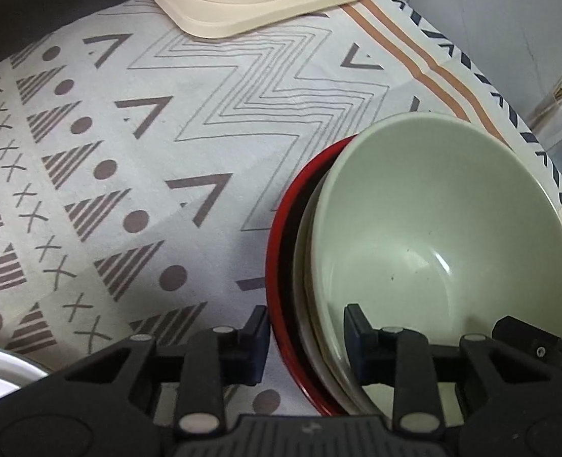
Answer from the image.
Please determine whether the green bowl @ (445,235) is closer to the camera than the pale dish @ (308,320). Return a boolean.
False
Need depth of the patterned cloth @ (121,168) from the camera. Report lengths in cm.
About 24.1 cm
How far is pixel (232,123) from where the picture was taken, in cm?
About 26.9 cm
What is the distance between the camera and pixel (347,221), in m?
About 0.191 m
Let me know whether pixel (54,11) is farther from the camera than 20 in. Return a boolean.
False
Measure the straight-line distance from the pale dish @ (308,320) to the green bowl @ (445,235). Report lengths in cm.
About 11.7 cm
